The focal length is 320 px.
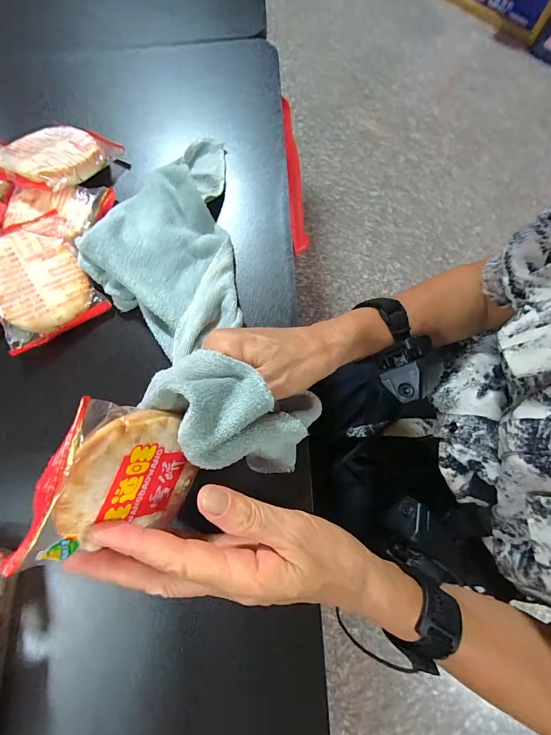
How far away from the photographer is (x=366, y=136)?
1350 millimetres

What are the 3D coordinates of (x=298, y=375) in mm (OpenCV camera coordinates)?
(16, 5, 216)

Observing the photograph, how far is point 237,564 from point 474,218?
56.79 inches

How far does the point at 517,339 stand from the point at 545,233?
0.298 ft

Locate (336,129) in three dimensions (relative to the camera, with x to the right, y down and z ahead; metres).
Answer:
(0.253, -0.985, 1.340)

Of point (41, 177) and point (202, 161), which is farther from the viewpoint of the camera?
point (202, 161)

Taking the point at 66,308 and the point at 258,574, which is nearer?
the point at 258,574

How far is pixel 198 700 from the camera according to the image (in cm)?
23.7

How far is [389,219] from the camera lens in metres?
1.210

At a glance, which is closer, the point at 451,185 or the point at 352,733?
the point at 352,733

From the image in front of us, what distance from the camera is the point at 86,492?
155 millimetres

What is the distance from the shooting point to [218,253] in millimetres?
295

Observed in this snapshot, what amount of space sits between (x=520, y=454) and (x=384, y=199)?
1274mm

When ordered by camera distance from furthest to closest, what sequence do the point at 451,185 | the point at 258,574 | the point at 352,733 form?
the point at 451,185 > the point at 352,733 > the point at 258,574

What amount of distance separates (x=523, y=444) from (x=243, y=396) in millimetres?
190

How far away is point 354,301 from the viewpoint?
1125 millimetres

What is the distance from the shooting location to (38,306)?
0.271 m

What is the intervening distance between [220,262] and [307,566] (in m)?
0.244

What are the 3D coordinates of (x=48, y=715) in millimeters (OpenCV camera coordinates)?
(-154, 236, 219)

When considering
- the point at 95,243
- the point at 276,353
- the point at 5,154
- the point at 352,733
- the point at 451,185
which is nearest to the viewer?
the point at 276,353

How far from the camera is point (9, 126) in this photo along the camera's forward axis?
65.1 centimetres

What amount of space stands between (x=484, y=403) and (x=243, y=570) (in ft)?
0.814

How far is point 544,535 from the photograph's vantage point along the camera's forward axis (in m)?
0.206
